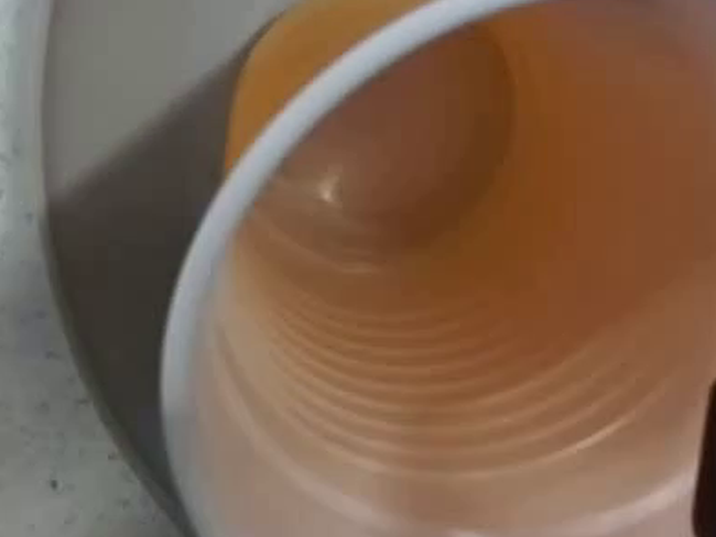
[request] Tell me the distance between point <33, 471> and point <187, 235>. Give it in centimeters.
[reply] Roughly 6.3 cm.
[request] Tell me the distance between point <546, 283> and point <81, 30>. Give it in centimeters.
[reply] Roughly 9.3 cm.
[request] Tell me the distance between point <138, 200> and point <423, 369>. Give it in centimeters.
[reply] Roughly 6.4 cm.
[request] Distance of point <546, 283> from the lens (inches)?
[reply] Estimated at 9.6 in.
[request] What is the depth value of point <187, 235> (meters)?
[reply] About 0.262 m from the camera.
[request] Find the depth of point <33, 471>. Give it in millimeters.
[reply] About 278 mm.
